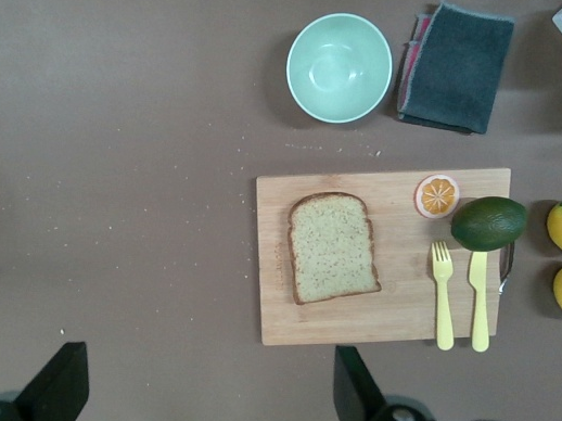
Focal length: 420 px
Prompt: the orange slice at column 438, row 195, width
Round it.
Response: The orange slice at column 438, row 195: about 6 centimetres.

